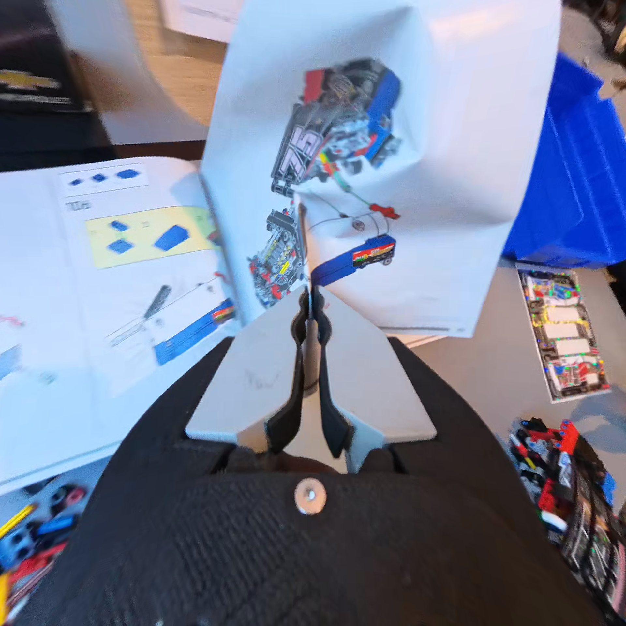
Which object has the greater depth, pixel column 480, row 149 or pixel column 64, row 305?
Pixel column 64, row 305.
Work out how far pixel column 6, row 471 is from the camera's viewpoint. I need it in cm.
13.6 cm.
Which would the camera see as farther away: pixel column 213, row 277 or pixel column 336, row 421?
Pixel column 213, row 277.
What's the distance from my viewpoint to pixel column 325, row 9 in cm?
9.8 cm.
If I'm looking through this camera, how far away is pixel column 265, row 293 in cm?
17.6 cm.
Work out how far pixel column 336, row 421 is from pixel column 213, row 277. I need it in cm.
15.0 cm.
